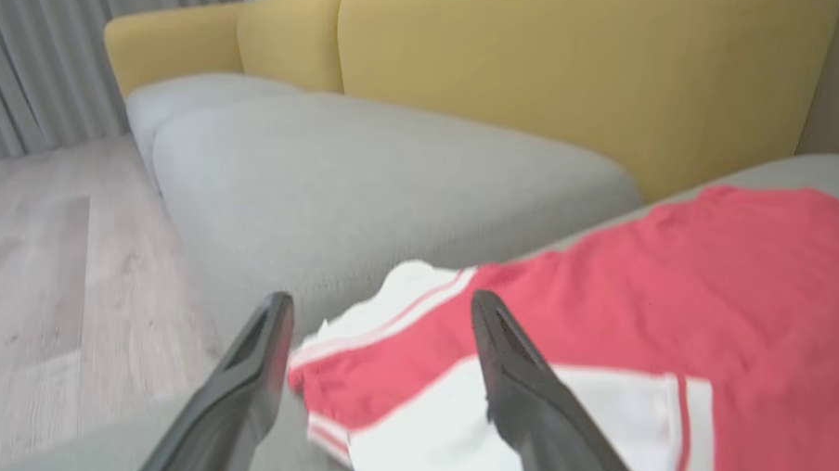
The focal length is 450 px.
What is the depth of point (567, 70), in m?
0.706
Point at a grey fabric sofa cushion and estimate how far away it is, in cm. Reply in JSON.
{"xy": [326, 186], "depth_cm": 56.4}
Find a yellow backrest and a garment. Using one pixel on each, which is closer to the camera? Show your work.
Yellow backrest: pixel (623, 36), depth ~ 61.7 cm
Garment: pixel (758, 349), depth ~ 21.5 cm
Comparison: 21.5 < 61.7
Closer: garment
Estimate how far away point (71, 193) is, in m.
1.894
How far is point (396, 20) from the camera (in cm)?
107.7
